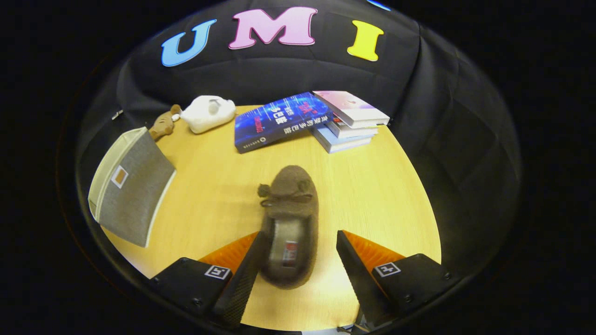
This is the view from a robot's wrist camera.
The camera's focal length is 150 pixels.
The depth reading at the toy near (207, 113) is 37.6 centimeters.
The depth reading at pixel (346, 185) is 32.2 centimeters.
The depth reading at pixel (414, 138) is 65.8 centimeters.
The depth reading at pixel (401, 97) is 62.5 centimeters.
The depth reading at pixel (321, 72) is 52.2 centimeters.
